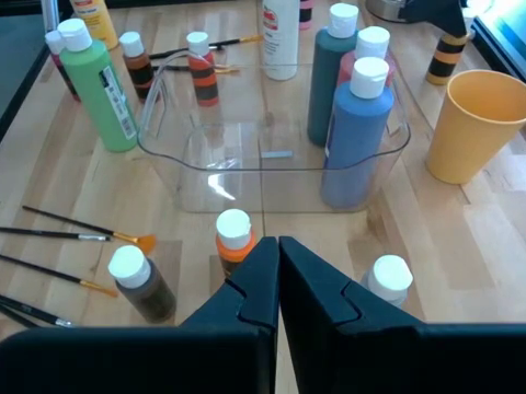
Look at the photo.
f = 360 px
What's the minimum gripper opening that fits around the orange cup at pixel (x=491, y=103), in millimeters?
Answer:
I'd estimate 77 millimetres.
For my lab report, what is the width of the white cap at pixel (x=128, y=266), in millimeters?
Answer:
Best guess: 31 millimetres.
